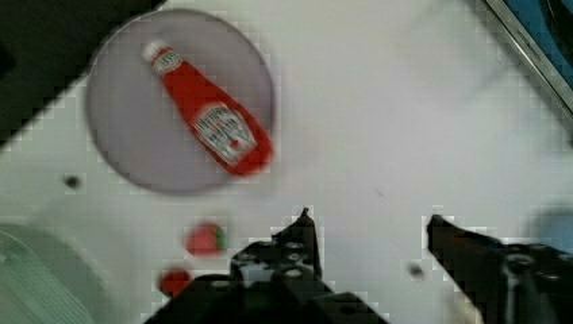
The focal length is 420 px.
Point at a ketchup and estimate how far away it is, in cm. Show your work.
Pixel: (208, 122)
Opposite edges: (145, 49), (263, 166)
Size in pixels = sqrt((263 - 145)^2 + (166 - 49)^2) = 166 px
Real size ≈ 21.3 cm
Distance = focal length * real size / size in pixels = 420 * 21.3 / 166 = 53.9 cm
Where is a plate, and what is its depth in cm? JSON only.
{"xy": [126, 114], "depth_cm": 53.4}
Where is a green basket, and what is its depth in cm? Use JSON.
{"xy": [37, 284], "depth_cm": 54.9}
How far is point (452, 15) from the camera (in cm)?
56.1
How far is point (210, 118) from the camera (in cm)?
51.8
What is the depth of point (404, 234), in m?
0.567
